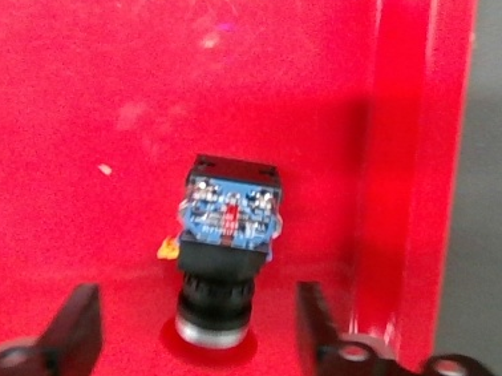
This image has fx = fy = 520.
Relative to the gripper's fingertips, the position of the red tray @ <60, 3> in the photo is higher.
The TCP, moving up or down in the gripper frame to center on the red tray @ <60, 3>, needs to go 4.3 in up.
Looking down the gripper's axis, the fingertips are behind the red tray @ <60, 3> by 1.6 in.
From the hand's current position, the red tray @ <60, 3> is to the left.
